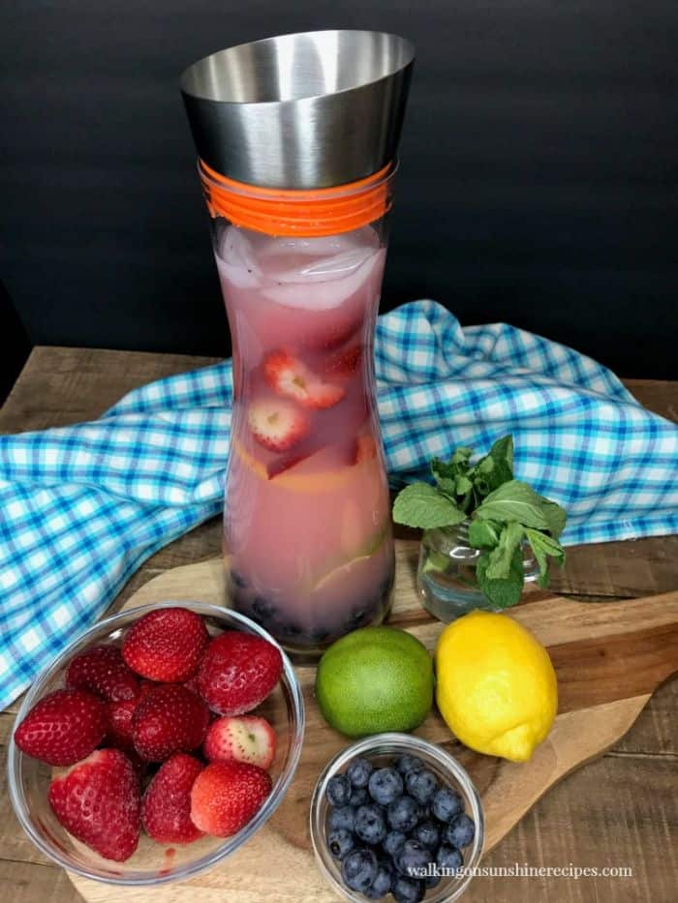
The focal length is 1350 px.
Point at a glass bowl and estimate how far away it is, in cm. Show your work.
Pixel: (150, 851)
Edge pixels: (37, 845), (292, 671)
Apparent size = √((292 − 37)² + (845 − 671)²) = 309 px
Real size ≈ 14.6 cm
Depth = focal length × real size / apparent size = 1350 × 14.6 / 309 = 63.8 cm
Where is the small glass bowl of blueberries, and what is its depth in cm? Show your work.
Pixel: (396, 821)
Edge pixels: (324, 770), (472, 875)
Apparent size = √((472 − 324)² + (875 − 770)²) = 181 px
Real size ≈ 8.3 cm
Depth = focal length × real size / apparent size = 1350 × 8.3 / 181 = 61.9 cm
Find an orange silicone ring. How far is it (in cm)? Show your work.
Pixel: (298, 204)
Edge pixels: (207, 202), (389, 206)
Apparent size = √((389 − 207)² + (206 − 202)²) = 182 px
Real size ≈ 7.7 cm
Depth = focal length × real size / apparent size = 1350 × 7.7 / 182 = 57.1 cm
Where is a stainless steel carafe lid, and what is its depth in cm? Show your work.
Pixel: (301, 106)
Edge pixels: (189, 122), (406, 91)
Apparent size = √((406 − 189)² + (122 − 91)²) = 219 px
Real size ≈ 9.0 cm
Depth = focal length × real size / apparent size = 1350 × 9.0 / 219 = 55.5 cm
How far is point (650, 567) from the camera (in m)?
0.790
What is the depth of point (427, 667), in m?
0.668
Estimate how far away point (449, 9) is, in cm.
82.7
